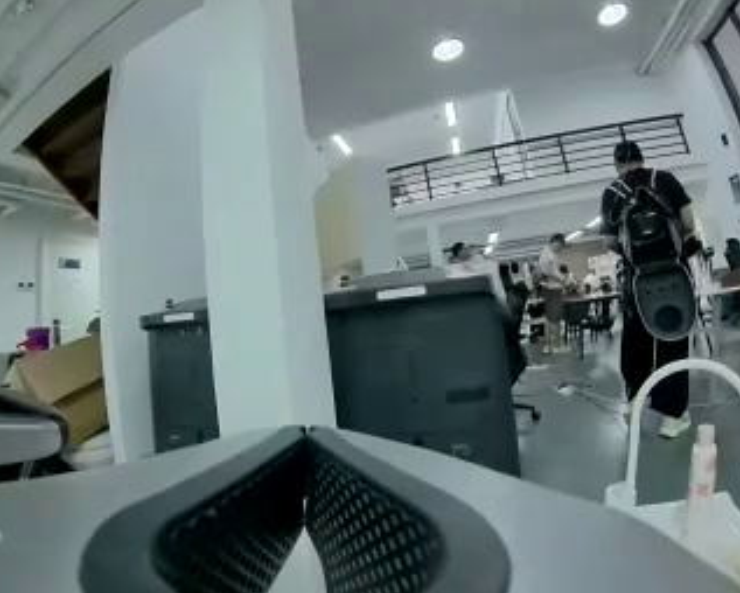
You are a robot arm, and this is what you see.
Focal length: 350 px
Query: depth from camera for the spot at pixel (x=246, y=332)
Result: I'd say 0.78 metres.
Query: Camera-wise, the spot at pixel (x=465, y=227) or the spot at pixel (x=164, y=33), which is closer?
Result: That would be the spot at pixel (x=164, y=33).
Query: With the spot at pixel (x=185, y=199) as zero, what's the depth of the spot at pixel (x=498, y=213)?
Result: It's 4.41 metres deeper.
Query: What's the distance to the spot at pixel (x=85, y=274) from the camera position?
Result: Maybe 3.28 metres.
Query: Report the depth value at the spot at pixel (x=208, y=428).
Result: I'd estimate 1.12 metres.
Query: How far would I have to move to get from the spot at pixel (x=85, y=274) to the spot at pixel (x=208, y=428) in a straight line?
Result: I get 3.55 metres.
